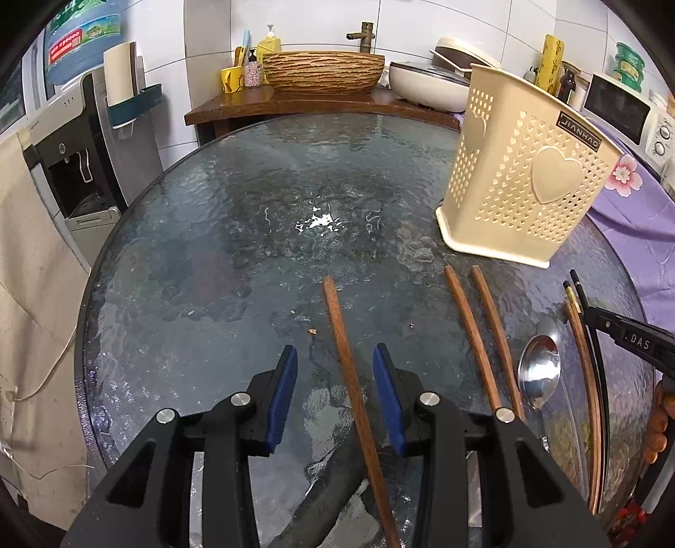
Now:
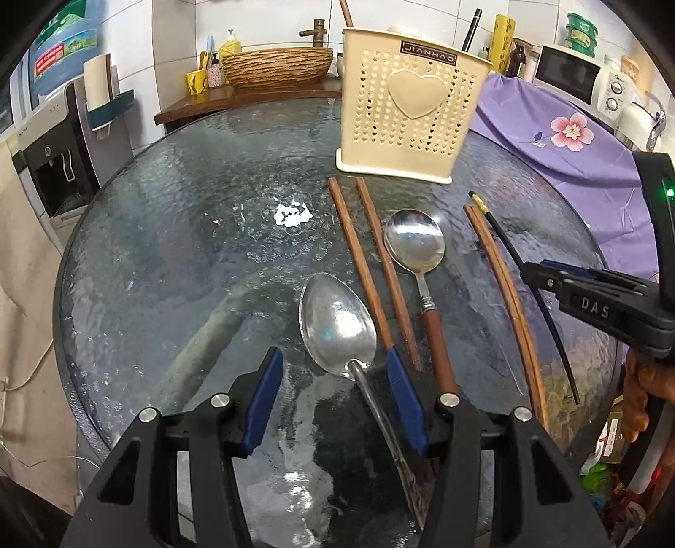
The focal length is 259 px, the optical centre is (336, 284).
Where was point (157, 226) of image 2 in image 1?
[216, 320]
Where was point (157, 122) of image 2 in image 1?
[188, 123]
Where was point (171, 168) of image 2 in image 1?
[216, 205]
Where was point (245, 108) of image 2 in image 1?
[297, 120]
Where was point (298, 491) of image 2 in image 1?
out of view
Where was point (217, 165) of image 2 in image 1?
[286, 213]
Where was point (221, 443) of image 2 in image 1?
on the gripper
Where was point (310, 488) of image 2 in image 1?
out of view
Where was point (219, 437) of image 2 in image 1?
on the gripper
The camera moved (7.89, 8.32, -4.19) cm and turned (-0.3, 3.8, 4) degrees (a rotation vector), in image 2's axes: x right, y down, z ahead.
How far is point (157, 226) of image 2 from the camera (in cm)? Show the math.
In image 1: (216, 320)
Lens distortion: too large to triangulate
Depth by eye ≈ 19.6 cm
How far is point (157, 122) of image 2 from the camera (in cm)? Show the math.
In image 1: (188, 123)
Lens distortion: too large to triangulate
Depth by eye ≈ 56.6 cm
